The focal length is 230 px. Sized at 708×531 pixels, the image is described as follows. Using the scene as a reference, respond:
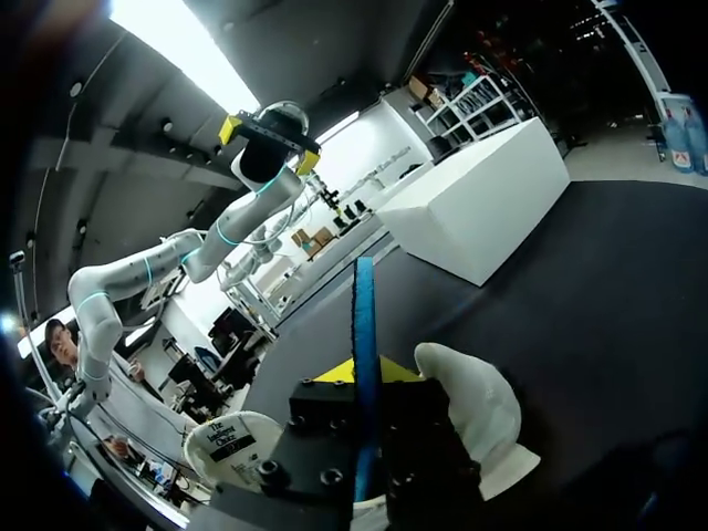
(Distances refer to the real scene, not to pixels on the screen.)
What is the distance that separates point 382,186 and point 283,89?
2500mm

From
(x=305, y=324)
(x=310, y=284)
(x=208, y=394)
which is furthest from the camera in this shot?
(x=208, y=394)

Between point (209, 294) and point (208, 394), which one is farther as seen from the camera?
point (209, 294)

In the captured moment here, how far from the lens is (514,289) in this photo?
24.9 centimetres

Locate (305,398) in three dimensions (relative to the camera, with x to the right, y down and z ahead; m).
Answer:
(-0.022, 0.044, 0.069)

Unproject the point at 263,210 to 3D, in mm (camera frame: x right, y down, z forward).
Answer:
(-247, -142, 484)

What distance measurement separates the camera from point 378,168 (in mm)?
3636

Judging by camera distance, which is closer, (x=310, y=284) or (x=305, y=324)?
(x=305, y=324)

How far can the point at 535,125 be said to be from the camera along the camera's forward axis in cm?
25.7

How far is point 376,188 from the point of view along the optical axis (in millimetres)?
3845

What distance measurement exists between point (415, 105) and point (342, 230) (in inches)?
126.35

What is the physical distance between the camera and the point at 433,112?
3966 mm

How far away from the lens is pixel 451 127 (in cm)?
347.1

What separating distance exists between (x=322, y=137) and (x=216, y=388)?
5.251m

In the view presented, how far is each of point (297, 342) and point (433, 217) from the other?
59.8cm

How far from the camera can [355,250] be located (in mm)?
1313

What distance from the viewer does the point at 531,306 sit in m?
0.209

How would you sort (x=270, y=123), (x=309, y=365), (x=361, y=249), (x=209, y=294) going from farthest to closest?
(x=209, y=294)
(x=361, y=249)
(x=309, y=365)
(x=270, y=123)

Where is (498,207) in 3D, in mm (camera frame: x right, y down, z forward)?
(175, -89, 277)

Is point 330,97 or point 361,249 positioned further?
point 330,97

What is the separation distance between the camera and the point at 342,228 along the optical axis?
408.1cm

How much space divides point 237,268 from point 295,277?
264.4cm

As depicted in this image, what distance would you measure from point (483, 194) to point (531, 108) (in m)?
3.223
